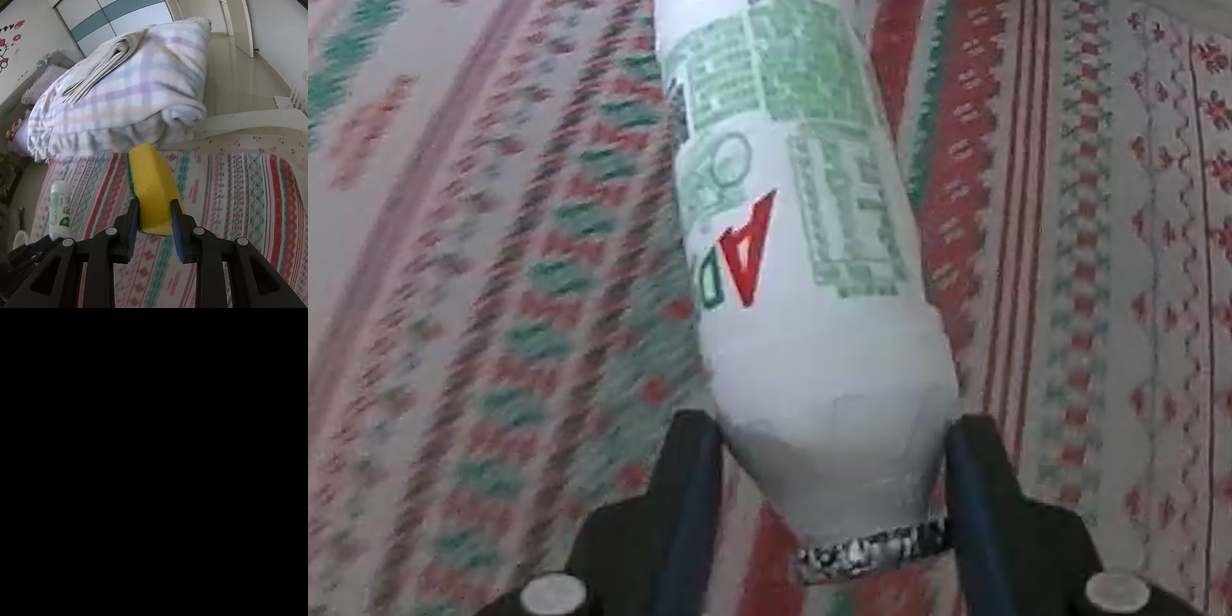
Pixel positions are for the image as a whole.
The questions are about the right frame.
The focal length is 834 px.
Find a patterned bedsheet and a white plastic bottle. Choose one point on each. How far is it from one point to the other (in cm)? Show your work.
Patterned bedsheet: at (356, 249), depth ≈ 18.8 cm
White plastic bottle: at (793, 194), depth ≈ 12.0 cm
Offset across the image ≈ 11.7 cm
Depth offset = 18.8 - 12.0 = 6.8 cm
Distance = sqrt(offset across the image^2 + depth offset^2) = sqrt(11.7^2 + 6.8^2) = 13.5 cm
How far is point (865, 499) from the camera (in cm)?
10.8
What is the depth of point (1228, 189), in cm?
26.6
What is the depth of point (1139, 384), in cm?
22.0
